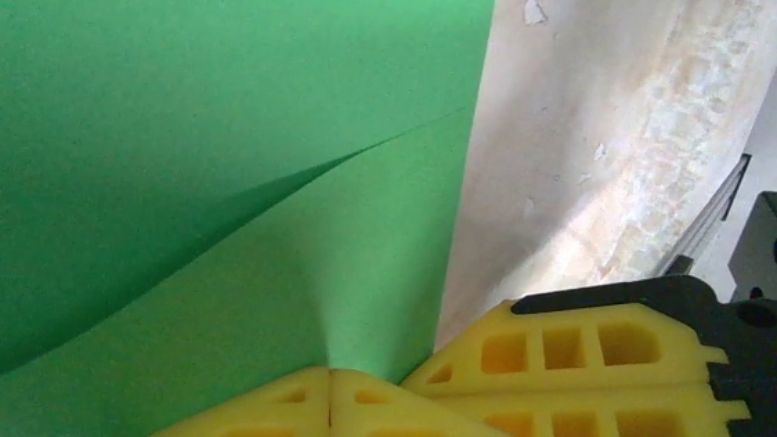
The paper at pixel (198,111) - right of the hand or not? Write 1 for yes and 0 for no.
0

